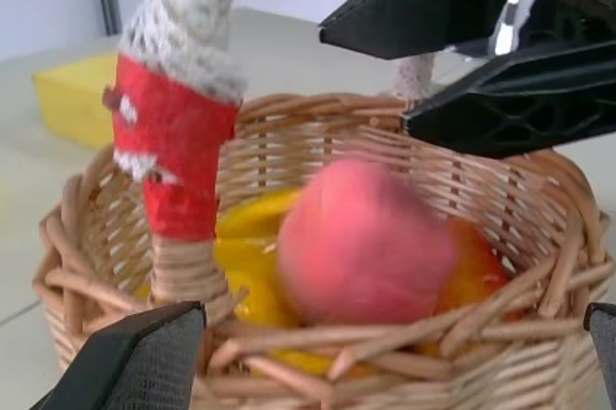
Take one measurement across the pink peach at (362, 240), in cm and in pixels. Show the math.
Physical size ≈ 6.9 cm
Opposite edges: (276, 240), (454, 240)
Size in the image = 454 − 276 = 178 px
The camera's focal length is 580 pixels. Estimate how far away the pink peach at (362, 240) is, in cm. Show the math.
Distance = focal length × physical size / size in the image = 580 × 6.9 / 178 = 22.5 cm
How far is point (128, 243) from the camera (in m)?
0.24
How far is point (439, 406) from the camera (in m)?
0.15
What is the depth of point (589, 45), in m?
0.14
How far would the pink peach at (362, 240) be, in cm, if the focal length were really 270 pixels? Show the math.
Distance = focal length × physical size / size in the image = 270 × 6.9 / 178 = 10.5 cm
